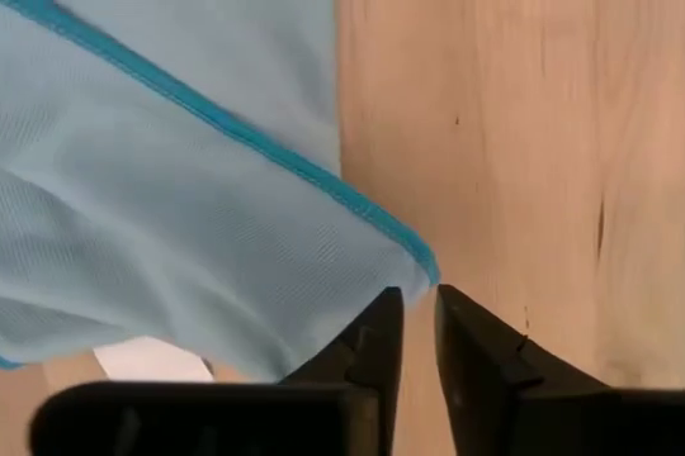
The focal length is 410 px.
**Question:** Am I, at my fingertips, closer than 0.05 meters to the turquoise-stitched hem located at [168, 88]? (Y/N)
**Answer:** N

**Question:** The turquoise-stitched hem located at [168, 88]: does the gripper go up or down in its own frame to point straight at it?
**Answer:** Up

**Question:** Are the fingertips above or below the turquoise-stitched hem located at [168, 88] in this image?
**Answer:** Below

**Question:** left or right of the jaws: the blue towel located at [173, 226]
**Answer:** Left

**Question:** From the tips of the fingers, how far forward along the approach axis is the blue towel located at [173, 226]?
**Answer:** About 4.7 centimeters

